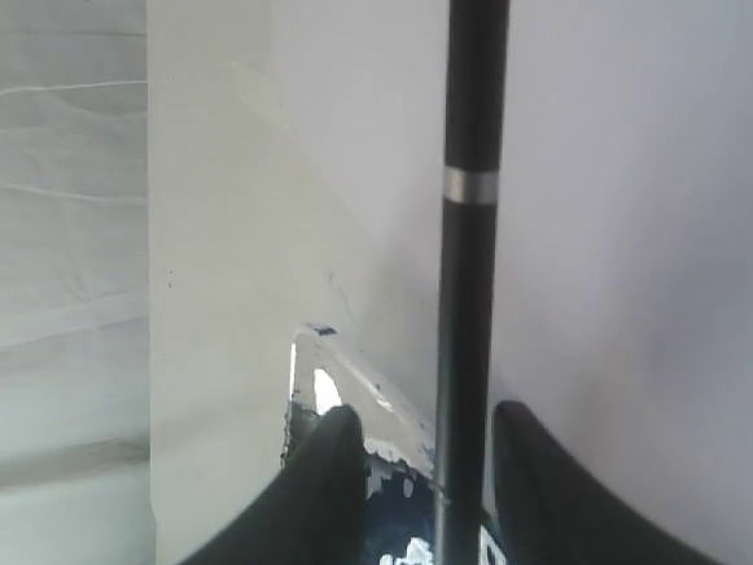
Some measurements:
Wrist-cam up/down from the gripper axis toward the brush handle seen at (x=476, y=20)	Up
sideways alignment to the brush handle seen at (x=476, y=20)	0.9 cm right
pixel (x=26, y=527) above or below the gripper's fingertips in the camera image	Below
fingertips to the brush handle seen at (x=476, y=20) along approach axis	0.9 cm
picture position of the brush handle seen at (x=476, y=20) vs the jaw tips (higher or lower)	Higher
